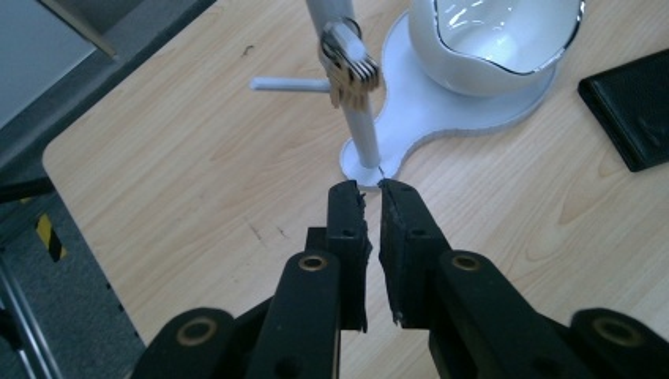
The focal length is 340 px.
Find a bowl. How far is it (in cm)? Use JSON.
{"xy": [491, 43], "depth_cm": 33.5}
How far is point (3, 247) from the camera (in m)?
1.153
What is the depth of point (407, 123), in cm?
32.9
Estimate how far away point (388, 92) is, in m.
0.344
